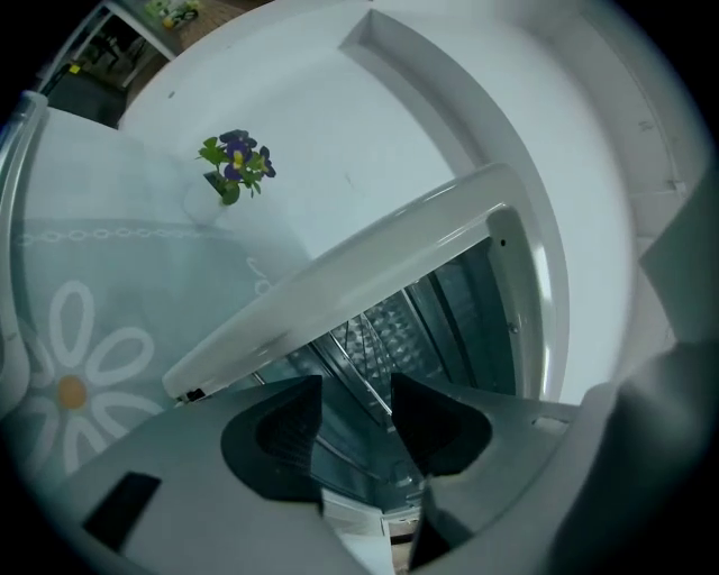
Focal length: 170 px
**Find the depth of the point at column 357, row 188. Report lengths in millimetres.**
405

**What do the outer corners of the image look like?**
Dark, almost black

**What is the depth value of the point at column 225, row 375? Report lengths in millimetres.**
71

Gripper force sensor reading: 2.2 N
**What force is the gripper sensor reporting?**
2.2 N

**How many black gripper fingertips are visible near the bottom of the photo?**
Two

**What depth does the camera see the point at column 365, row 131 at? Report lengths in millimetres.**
376

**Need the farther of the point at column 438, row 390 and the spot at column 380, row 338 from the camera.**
spot at column 380, row 338

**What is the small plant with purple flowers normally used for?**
It is normally used as decoration.

